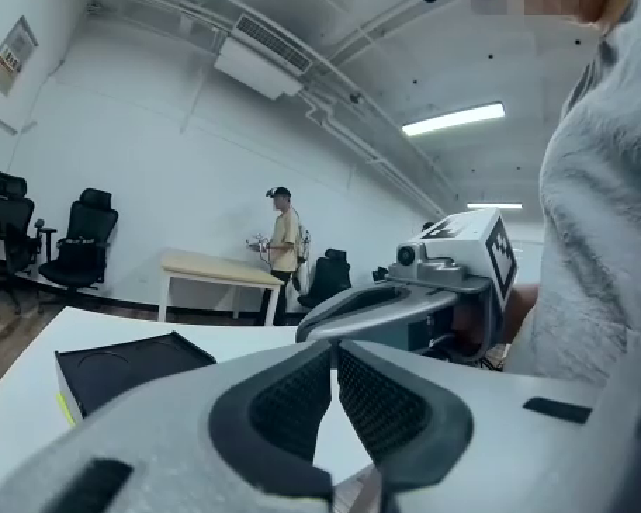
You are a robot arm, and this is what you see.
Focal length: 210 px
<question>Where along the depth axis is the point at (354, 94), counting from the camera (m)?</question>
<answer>1.824m.</answer>
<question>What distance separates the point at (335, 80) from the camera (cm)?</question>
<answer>220.6cm.</answer>
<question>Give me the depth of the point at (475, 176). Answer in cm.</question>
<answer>397.2cm.</answer>
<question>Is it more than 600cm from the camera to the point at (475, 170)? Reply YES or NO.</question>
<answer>NO.</answer>
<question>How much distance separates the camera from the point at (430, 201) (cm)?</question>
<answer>394.4cm.</answer>
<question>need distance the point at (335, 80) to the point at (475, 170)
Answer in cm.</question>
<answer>358.7cm.</answer>
